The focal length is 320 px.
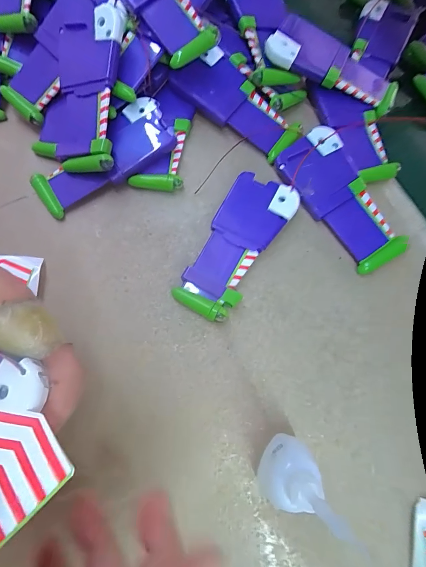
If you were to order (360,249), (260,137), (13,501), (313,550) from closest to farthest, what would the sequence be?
(13,501), (313,550), (360,249), (260,137)

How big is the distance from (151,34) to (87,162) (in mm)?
115

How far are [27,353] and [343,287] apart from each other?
20.8cm

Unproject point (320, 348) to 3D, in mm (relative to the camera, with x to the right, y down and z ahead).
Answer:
(77, 46, 226)

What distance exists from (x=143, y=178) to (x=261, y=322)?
149 millimetres

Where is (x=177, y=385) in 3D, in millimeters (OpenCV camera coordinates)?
(-25, 70, 219)

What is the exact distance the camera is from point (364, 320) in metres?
0.232

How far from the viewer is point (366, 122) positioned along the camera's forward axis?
27.6 cm

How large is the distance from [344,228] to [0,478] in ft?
0.811

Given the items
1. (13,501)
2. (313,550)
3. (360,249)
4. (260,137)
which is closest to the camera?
(13,501)

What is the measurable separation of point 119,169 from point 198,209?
7.1 centimetres

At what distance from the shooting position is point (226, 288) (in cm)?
22.9

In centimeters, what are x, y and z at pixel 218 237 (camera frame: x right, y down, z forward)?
(0.4, -3.5, 24.3)

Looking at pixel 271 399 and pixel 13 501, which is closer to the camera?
pixel 13 501

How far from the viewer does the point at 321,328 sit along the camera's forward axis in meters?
0.231

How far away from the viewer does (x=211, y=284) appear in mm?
230

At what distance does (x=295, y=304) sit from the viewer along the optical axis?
0.237 m

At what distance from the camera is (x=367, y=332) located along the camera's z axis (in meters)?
0.230

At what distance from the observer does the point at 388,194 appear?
265 millimetres

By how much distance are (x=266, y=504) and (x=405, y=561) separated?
0.279ft

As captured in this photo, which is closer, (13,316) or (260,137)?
(13,316)

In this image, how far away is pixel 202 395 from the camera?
0.216 meters
